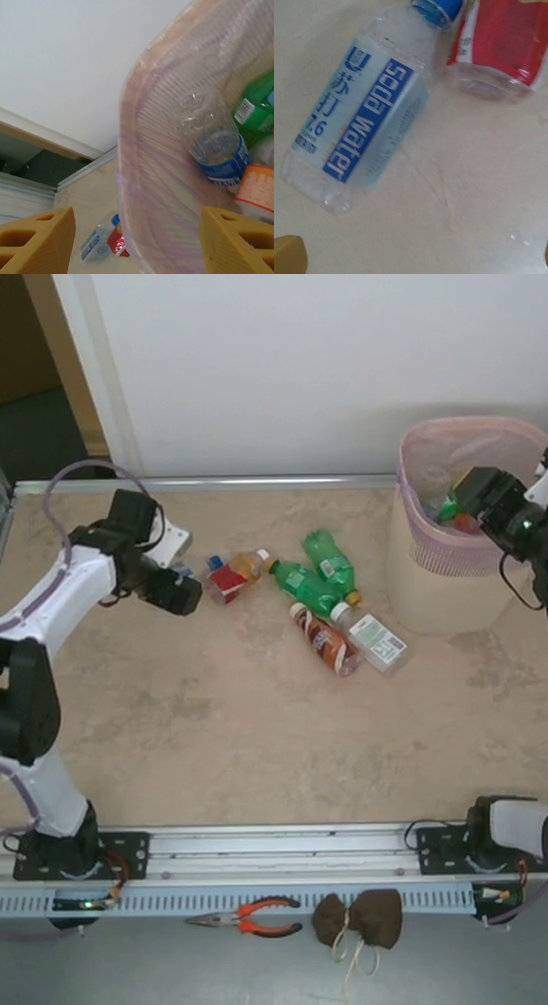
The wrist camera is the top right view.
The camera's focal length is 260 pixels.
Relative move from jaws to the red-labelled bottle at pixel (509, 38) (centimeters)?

right: 4.7 centimetres, up: 6.5 centimetres and forward: 8.5 centimetres

